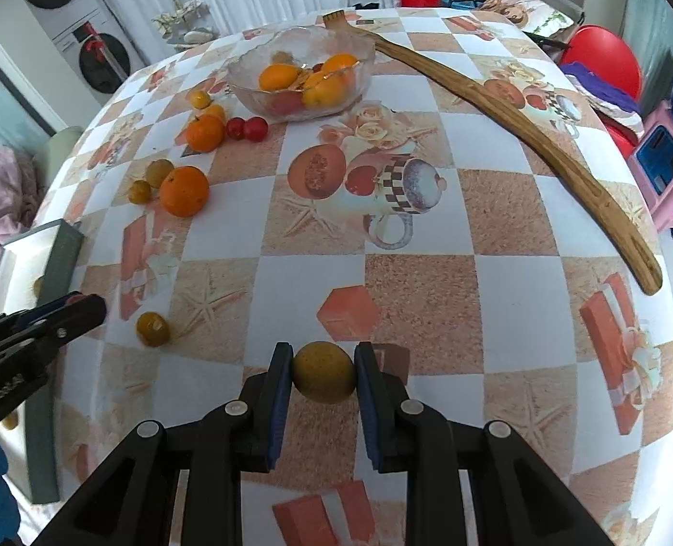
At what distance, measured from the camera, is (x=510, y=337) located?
136mm

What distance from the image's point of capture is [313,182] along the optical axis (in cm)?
19.5

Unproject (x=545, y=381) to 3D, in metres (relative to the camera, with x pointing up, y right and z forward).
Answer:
(-0.057, 0.114, 0.122)

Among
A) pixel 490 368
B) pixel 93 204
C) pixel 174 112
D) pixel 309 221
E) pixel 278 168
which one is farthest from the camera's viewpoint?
pixel 174 112

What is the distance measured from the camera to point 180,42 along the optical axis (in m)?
1.381

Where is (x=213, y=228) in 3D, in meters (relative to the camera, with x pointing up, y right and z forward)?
(0.031, -0.086, 0.194)

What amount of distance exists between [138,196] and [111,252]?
0.057m

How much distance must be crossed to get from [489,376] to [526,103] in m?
0.245

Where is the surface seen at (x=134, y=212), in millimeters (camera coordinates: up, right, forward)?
(57, -184, 221)

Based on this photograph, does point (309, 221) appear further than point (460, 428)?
Yes

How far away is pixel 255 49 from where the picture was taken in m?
0.219

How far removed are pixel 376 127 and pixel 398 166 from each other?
1.78 inches

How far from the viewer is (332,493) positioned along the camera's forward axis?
0.118 m

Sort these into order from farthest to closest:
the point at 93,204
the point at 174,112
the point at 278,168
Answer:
the point at 174,112
the point at 93,204
the point at 278,168

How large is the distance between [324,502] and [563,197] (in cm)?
24.5

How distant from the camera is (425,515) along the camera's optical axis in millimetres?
39

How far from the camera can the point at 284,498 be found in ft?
0.392

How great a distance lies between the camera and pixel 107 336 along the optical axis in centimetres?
17.4

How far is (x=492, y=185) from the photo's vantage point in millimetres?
174

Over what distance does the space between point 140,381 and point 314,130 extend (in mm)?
228

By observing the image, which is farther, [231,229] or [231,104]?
[231,104]

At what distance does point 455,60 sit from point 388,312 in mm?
291

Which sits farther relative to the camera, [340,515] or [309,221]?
[309,221]
